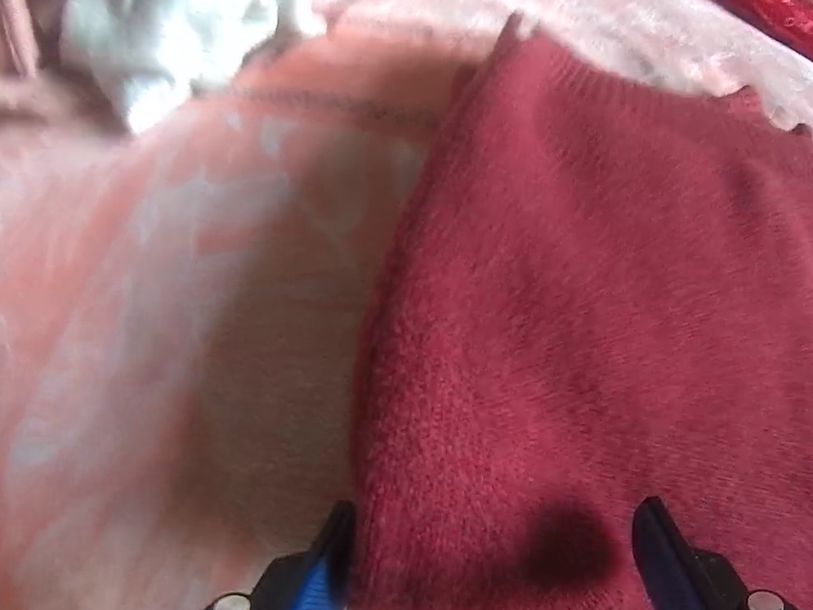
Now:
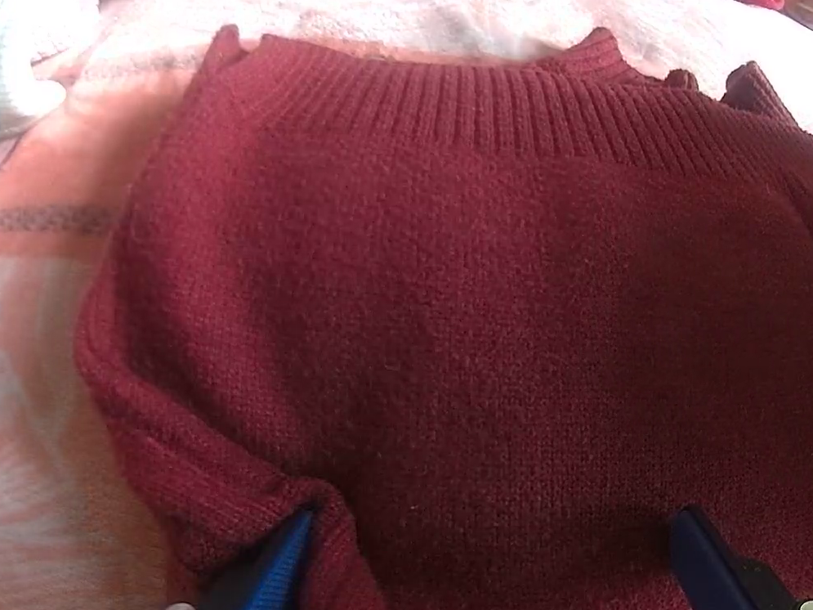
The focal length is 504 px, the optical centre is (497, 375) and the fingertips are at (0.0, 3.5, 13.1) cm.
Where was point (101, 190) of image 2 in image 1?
[381, 95]
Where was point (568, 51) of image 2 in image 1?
[724, 97]
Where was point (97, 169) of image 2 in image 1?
[373, 82]
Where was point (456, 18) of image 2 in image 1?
[645, 58]
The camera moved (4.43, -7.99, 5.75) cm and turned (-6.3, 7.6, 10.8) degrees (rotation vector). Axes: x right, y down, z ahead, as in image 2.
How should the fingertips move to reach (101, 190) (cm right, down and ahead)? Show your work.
In image 1: (381, 95)
Lens distortion: noticeable, but triangulation still works here
Corrected for the turn = (381, 95) rotated by (6.3, -7.6, -10.8) degrees = (234, 39)
Shift in y = 39 − 190 = -151 px
Pixels from centre = 39 − 375 = -336 px
Depth = (focal length × move down − pixels from centre × move ahead) ÷ shift = (504 × (-7.99) − (-336) × 5.75) ÷ (-151) = (-4026.96 − (-1932)) ÷ (-151) = -2094.96 ÷ (-151) = 13.9 cm
Right of the camera ≈ -15.2 cm
Down from the camera ≈ -7.1 cm
From the fingertips = (right, down, depth) − fingertips = (-15.2, -7.1, 13.9) − (0.0, 3.5, 13.1) = (-15.2, -10.6, 0.8) cm
Would closing now pinch that exact spot? no
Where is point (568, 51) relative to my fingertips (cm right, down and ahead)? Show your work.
In image 1: (724, 97)
Lens distortion: too large to triangulate
Estimated depth ≈ 20.9 cm
Right of the camera ≈ 3.5 cm
Down from the camera ≈ -16.0 cm
From the fingertips = (right, down, depth) − fingertips = (3.5, -16.0, 20.9) − (0.0, 3.5, 13.1) = (3.5, -19.5, 7.8) cm
Would closing now pinch that exact spot? no
